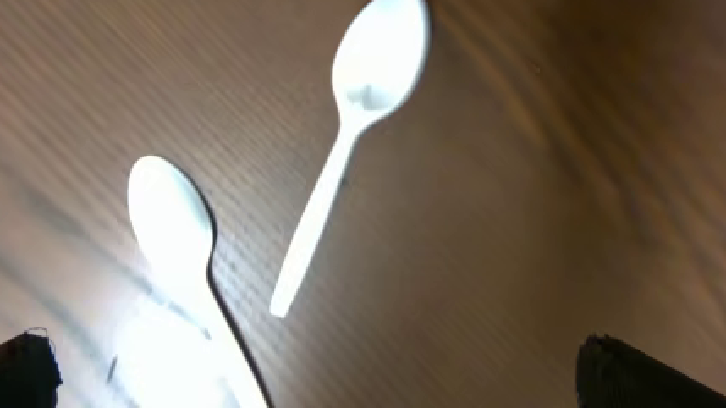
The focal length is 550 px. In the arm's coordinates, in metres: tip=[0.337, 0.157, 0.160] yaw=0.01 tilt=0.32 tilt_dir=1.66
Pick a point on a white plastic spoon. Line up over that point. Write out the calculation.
White plastic spoon: pixel (379, 61)
Spot straight below the gripper: (317, 195)
Error right in the image ≈ 0.028 m
Error up in the image ≈ 0.064 m
Image right, in the arm's axes = (cos(yaw), sin(yaw)) = (cos(0.01), sin(0.01)) = (1.000, 0.010)
Image up, in the arm's axes = (-sin(yaw), cos(yaw)) = (-0.010, 1.000)
Move = error right · image right + error up · image up = 0.028 · (1.000, 0.010) + 0.064 · (-0.010, 1.000) = (0.027, 0.064) m
Goal = tip + move = (0.337, 0.157) + (0.027, 0.064) = (0.364, 0.221) m
Distance to move = √(0.027² + 0.064²) = 0.069 m
Lined up before the move (within 0.02 m)? 0.069 ≥ 0.02, so no
